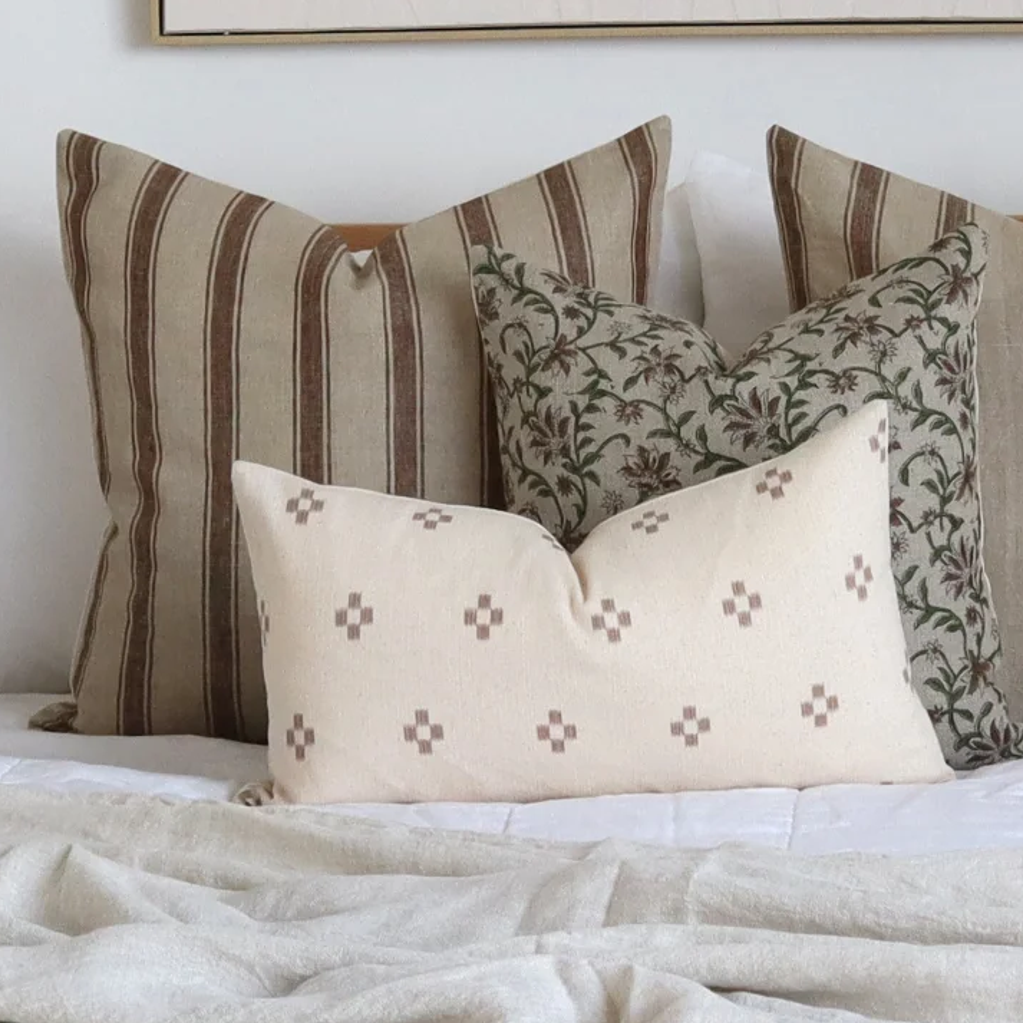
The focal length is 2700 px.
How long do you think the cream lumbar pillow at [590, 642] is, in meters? ~0.51 meters
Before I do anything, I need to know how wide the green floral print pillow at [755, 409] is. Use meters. ~0.48 meters
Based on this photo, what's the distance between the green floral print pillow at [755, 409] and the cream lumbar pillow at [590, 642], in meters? ~0.28 meters
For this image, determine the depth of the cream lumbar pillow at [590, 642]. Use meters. ~2.13 meters
